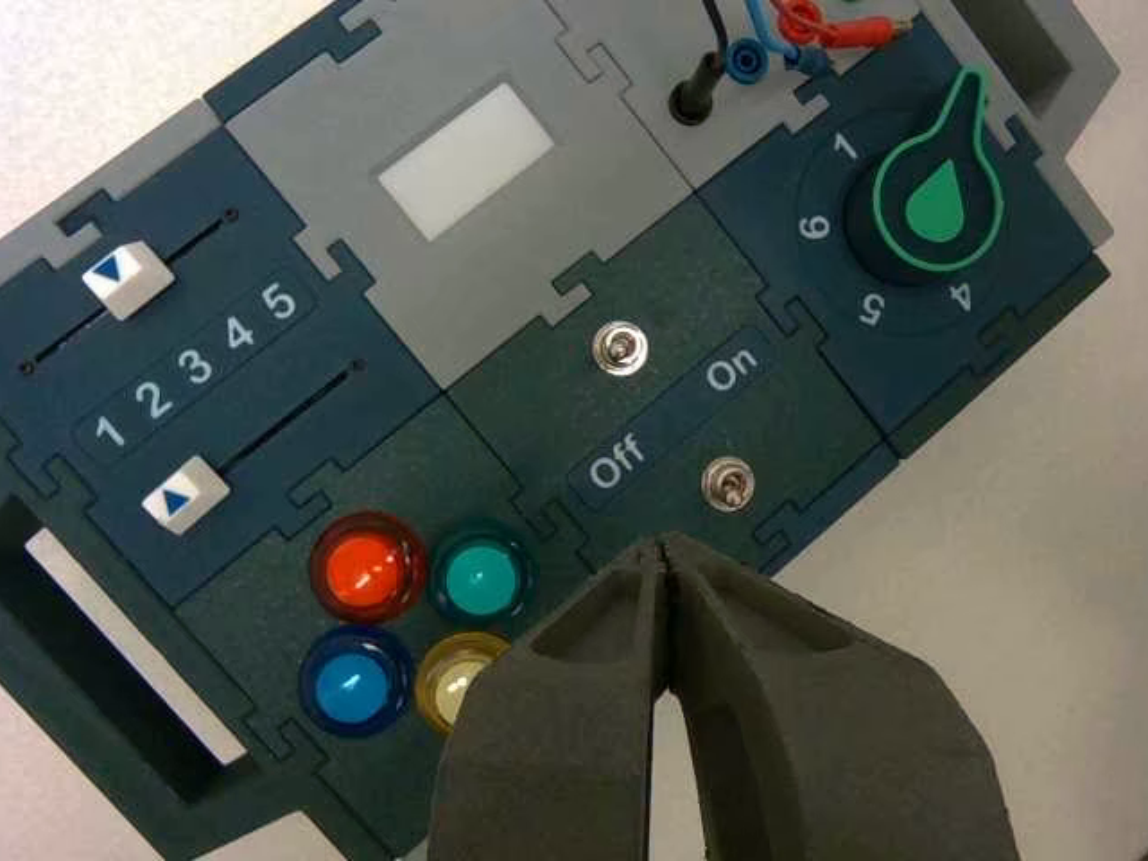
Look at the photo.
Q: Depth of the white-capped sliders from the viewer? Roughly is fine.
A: 20cm.
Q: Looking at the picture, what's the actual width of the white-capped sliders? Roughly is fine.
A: 2cm.
